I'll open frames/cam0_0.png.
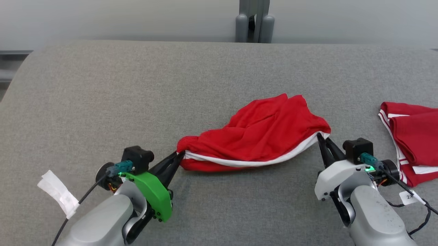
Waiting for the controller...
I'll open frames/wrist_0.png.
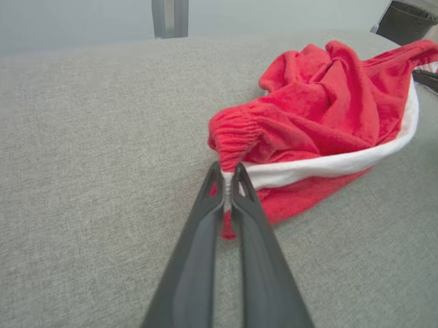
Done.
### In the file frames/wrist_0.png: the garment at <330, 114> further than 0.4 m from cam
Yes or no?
No.

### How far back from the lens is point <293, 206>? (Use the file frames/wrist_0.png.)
0.142 m.

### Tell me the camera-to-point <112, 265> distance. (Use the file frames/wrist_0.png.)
0.140 m.

